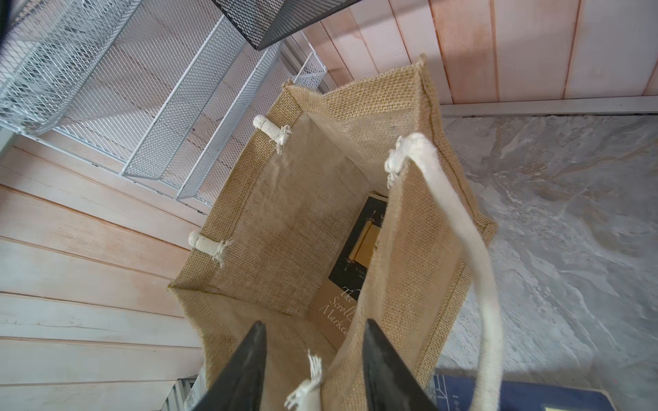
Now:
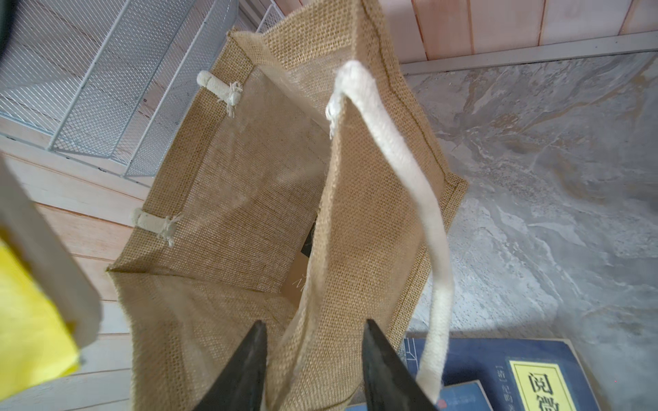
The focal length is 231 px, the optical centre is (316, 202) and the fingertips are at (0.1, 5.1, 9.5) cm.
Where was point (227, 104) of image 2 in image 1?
[277, 143]
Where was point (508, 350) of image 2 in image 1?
[544, 397]
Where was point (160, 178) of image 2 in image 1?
[217, 207]
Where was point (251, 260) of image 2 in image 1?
[283, 283]
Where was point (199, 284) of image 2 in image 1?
[240, 303]
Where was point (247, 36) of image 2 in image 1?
[304, 92]
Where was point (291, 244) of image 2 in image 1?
[319, 270]
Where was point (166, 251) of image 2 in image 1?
[216, 272]
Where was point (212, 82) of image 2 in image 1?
[266, 124]
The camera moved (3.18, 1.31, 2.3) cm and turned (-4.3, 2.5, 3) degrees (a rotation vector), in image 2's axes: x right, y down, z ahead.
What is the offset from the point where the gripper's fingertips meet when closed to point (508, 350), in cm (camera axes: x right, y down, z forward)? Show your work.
Match in image 1: (544, 397)
Lens distortion: small
Without the rotation = (544, 397) rotated by (4.3, -2.5, -3) degrees = (522, 352)
Parallax in x = 522 - 508 = 14 px
Pixels from centre = 522 - 316 = 206 px
Depth = (focal length * move right - pixels from centre * move ahead) / parallax = (231 * 3.18 - 206 * 2.3) / 14 = (734.58 - 473.8) / 14 = 260.78 / 14 = 18.6 cm
Right of the camera ~ 15.6 cm
Down from the camera ~ 11.2 cm
From the fingertips = (right, down, depth) - fingertips = (15.6, 11.2, 18.6) - (0.1, 5.1, 9.5) = (15.5, 6.1, 9.1) cm
Between the fingers? no
